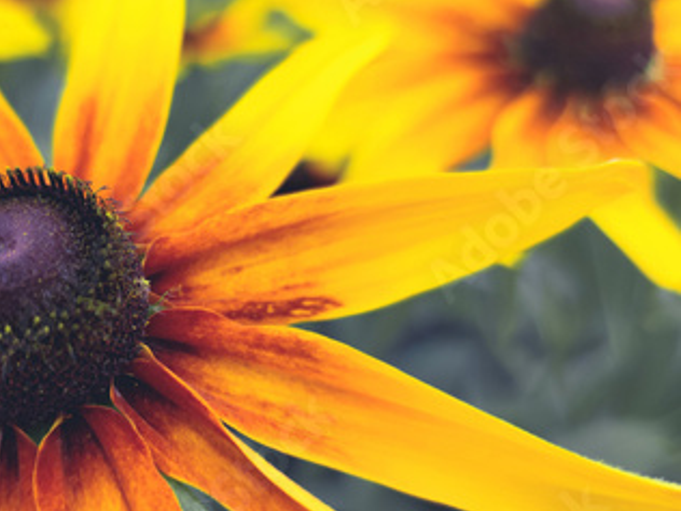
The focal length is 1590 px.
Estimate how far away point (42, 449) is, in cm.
11.9
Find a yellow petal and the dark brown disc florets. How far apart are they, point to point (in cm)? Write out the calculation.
Yellow petal: at (371, 240), depth ≈ 11.7 cm
Dark brown disc florets: at (24, 298), depth ≈ 11.9 cm
Difference in the image plane ≈ 2.6 cm
Depth difference = 11.9 - 11.7 = 0.2 cm
Straight-line distance = √(difference in the image plane² + depth difference²) = √(2.6² + 0.2²) = 2.6 cm
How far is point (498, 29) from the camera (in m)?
0.166
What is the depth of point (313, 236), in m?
0.119
